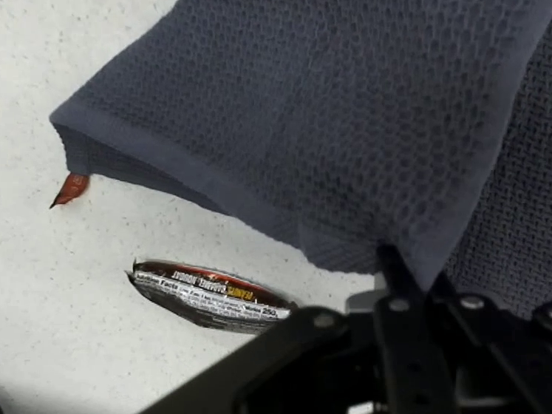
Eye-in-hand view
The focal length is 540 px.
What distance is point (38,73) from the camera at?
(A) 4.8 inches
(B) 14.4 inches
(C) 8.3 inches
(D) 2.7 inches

(B) 14.4 inches

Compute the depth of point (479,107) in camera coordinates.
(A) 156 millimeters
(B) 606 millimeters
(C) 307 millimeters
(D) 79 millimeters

(A) 156 millimeters

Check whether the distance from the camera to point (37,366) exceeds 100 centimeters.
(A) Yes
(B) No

(B) No

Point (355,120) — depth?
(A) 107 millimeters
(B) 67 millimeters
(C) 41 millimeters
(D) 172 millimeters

(D) 172 millimeters

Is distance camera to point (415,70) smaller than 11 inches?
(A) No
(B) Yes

(B) Yes

